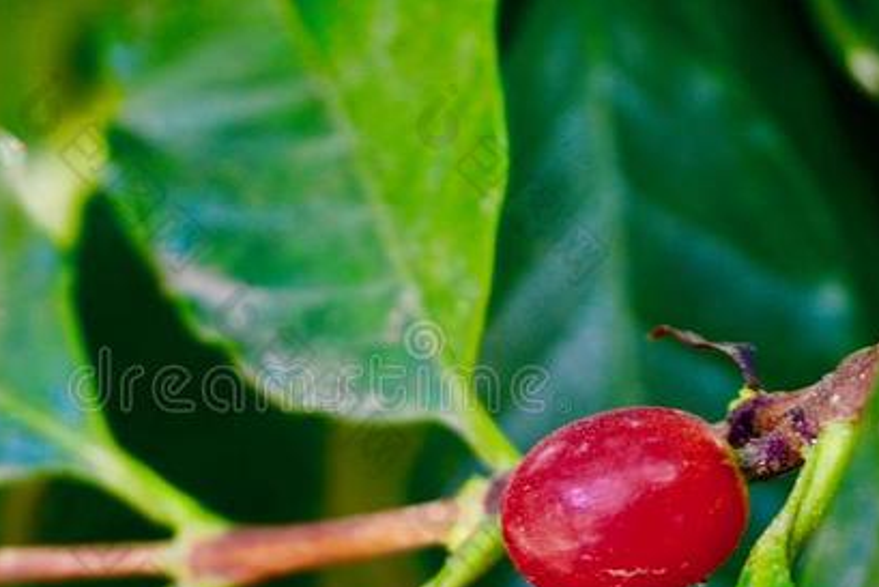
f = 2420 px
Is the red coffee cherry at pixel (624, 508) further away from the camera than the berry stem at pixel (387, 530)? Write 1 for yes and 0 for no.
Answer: 0
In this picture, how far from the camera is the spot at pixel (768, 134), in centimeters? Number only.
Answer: 18.4
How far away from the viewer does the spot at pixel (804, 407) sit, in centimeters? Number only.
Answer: 13.2
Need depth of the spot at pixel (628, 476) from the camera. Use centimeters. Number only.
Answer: 13.5
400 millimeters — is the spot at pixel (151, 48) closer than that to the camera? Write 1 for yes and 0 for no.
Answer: 1
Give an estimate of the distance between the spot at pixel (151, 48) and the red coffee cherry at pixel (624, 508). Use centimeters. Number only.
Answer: 6.5
